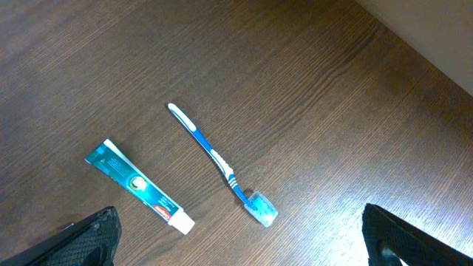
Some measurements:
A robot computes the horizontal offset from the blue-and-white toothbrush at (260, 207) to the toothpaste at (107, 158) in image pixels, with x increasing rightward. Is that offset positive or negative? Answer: negative
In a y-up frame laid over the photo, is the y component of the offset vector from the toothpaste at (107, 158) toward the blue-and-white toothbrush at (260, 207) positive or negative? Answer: negative
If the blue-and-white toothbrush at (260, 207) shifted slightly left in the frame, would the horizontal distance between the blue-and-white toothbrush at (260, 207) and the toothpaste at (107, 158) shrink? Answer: yes
